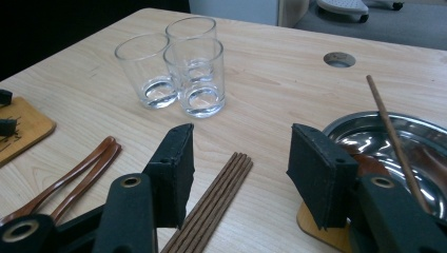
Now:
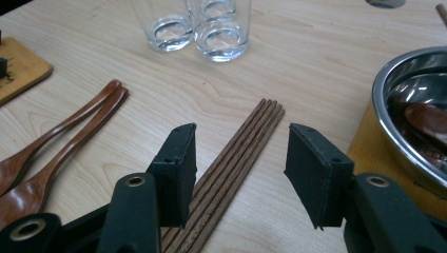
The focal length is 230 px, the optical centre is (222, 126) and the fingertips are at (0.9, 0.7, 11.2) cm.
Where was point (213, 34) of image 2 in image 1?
[196, 93]
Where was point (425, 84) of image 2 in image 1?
[366, 140]
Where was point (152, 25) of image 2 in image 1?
[143, 86]
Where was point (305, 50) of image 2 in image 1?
[272, 106]
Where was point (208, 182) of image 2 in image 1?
[186, 230]
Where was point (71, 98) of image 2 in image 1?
[71, 153]
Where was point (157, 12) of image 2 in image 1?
[148, 74]
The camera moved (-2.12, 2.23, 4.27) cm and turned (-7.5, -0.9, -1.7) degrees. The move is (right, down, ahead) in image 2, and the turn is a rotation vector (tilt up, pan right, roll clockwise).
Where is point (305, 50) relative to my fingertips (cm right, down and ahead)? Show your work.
Match in image 1: (272, 106)
Lens distortion: small
With the camera's turn undone = (272, 106) rotated by (7.5, 0.9, 1.7) degrees = (278, 77)
Disparity in x = 278 - 305 = -27 px
Pixels from centre = 278 - 222 = 56 px
Depth = (focal length × move right - pixels from centre × move ahead) / disparity = (230 × (-2.12) - 56 × 4.27) / (-27) = (-487.6 - 239.12) / (-27) = -726.72 / (-27) = 26.9 cm
Right of the camera = (x - centre x) × depth / focal length = (305 - 222) × 26.9 / 230 = 9.7 cm
Down from the camera = (y - centre y) × depth / focal length = (50 - 126) × 26.9 / 230 = -8.9 cm
From the fingertips = (right, down, depth) - fingertips = (9.7, -8.9, 26.9) - (0.9, 0.7, 11.2) = (8.8, -9.6, 15.7) cm
Between the fingers? no
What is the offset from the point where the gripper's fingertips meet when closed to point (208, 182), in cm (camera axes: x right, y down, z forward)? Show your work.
Match in image 1: (186, 230)
Lens distortion: small
With the camera's turn undone = (186, 230) rotated by (7.5, 0.9, 1.7) degrees = (189, 194)
Disparity in x = 189 - 208 = -19 px
Pixels from centre = 189 - 222 = -33 px
Depth = (focal length × move right - pixels from centre × move ahead) / disparity = (230 × (-2.12) - (-33) × 4.27) / (-19) = (-487.6 - (-140.91)) / (-19) = -346.69 / (-19) = 18.2 cm
Right of the camera = (x - centre x) × depth / focal length = (208 - 222) × 18.2 / 230 = -1.1 cm
Down from the camera = (y - centre y) × depth / focal length = (182 - 126) × 18.2 / 230 = 4.4 cm
From the fingertips = (right, down, depth) - fingertips = (-1.1, 4.4, 18.2) - (0.9, 0.7, 11.2) = (-2.0, 3.7, 7.0) cm
Between the fingers? no
